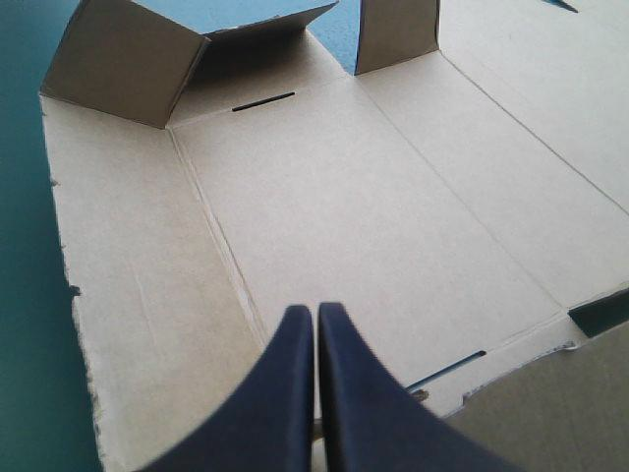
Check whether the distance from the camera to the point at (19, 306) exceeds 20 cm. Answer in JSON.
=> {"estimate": true}
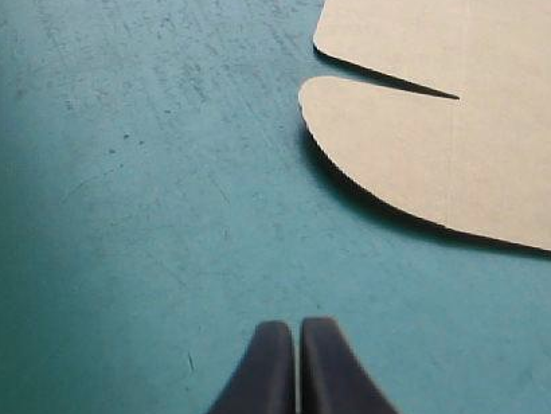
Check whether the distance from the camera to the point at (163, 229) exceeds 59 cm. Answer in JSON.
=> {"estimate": false}
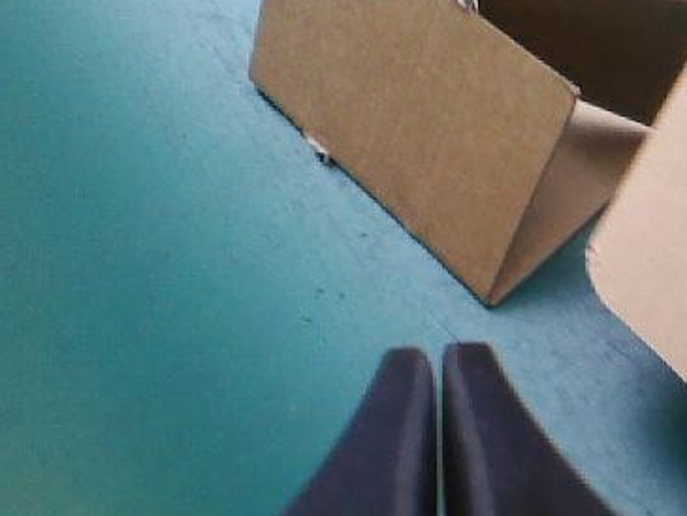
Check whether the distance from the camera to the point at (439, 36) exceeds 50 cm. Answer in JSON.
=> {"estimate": false}
